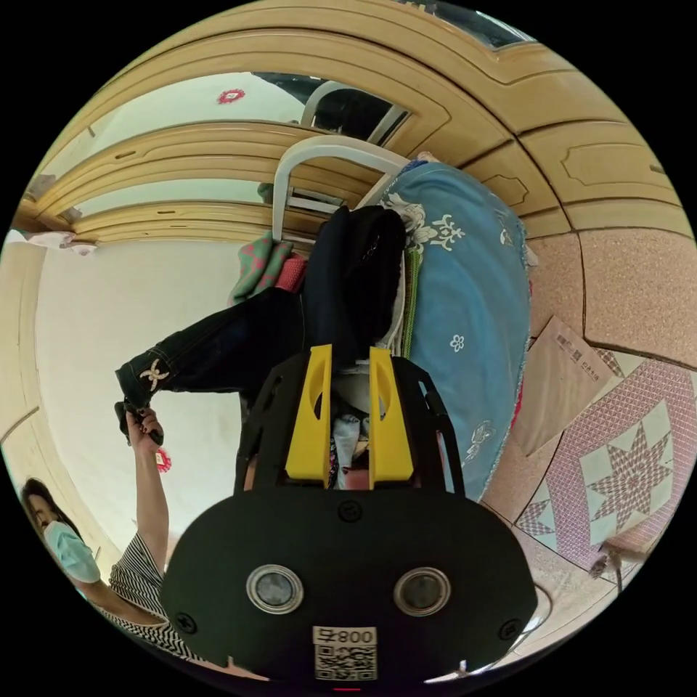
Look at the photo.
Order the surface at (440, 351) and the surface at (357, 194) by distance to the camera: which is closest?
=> The surface at (440, 351).
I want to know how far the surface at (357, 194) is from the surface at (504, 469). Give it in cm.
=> 84.3 cm.
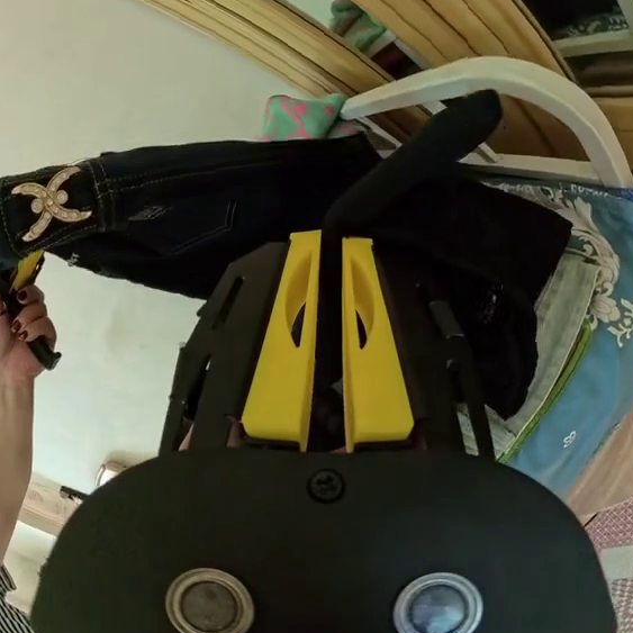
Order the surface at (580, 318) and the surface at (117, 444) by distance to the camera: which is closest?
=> The surface at (580, 318).
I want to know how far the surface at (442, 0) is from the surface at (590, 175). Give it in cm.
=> 25.0 cm.
